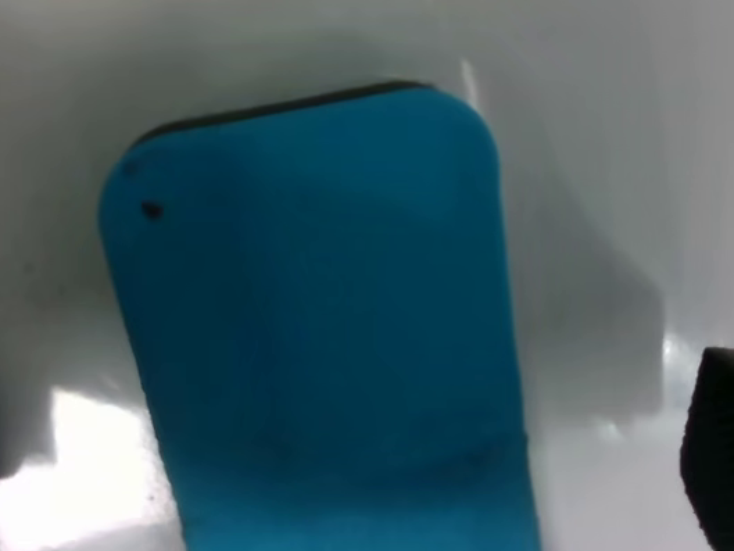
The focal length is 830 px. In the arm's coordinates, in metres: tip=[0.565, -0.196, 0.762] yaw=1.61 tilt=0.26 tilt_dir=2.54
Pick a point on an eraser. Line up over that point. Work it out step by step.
Eraser: pixel (321, 310)
Going straight down, the gripper lands at: (348, 447)
Error right in the picture ≈ -0.005 m
Error up in the picture ≈ 0.022 m
Picture right, in the arm's axes = (cos(yaw), sin(yaw)) = (cos(1.61), sin(1.61)) = (-0.039, 0.999)
Picture up, in the arm's axes = (-sin(yaw), cos(yaw)) = (-0.999, -0.039)
Move = error right · picture right + error up · picture up = -0.005 · (-0.039, 0.999) + 0.022 · (-0.999, -0.039) = (-0.022, -0.006) m
Target = tip + move = (0.565, -0.196) + (-0.022, -0.006) = (0.543, -0.202) m
Distance to move = √((-0.022)² + (-0.006)²) = 0.023 m
Lined up before moving (within 0.02 m)? 0.023 ≥ 0.02, so no
